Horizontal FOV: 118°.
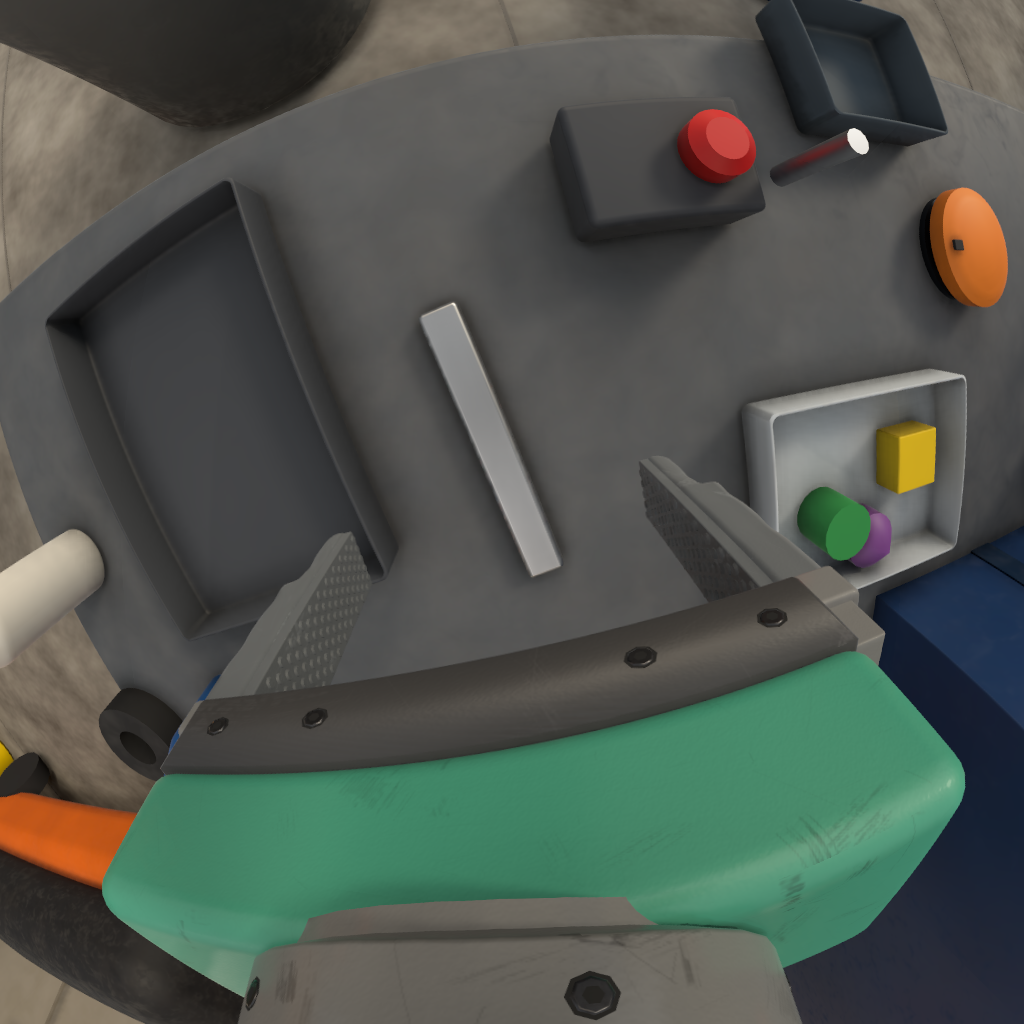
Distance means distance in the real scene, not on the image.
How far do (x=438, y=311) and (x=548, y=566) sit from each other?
21.0 cm

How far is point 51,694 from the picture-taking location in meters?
1.38

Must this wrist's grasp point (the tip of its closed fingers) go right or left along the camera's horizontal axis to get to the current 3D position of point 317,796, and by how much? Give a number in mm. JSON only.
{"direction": "left", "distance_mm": 20}

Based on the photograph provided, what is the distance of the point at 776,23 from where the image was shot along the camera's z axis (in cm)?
22.4

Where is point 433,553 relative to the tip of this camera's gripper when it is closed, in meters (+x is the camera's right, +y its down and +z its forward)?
(-0.060, 0.029, 0.219)

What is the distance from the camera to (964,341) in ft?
1.14

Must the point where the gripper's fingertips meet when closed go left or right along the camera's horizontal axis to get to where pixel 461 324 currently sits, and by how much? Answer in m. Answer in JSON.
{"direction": "left", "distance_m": 0.030}

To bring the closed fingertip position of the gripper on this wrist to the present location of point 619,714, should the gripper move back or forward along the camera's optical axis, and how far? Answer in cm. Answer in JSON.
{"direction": "back", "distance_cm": 12.8}

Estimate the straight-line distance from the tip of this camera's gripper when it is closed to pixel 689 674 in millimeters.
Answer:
129

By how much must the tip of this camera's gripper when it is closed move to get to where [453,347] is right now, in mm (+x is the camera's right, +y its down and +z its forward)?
(-36, -119, 147)

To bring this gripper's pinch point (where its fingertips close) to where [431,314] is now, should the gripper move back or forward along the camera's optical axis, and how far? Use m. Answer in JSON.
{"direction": "forward", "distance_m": 0.138}

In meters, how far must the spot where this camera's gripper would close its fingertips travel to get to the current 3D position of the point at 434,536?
0.22

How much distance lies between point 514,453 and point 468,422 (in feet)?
0.13

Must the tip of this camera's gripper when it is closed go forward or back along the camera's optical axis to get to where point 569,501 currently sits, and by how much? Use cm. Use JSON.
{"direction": "forward", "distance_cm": 20.8}

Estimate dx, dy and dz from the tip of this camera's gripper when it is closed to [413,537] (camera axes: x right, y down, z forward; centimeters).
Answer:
(-7.5, 1.6, 21.4)

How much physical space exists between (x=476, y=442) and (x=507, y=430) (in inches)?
0.94

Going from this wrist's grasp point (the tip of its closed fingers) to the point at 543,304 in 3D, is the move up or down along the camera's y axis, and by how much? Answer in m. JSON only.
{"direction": "up", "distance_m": 0.156}

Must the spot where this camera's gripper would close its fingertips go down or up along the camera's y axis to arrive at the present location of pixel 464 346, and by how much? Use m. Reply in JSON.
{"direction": "up", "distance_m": 0.120}

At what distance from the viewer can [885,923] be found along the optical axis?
14.70 inches

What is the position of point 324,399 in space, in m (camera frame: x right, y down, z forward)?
(-0.134, -0.081, 0.334)
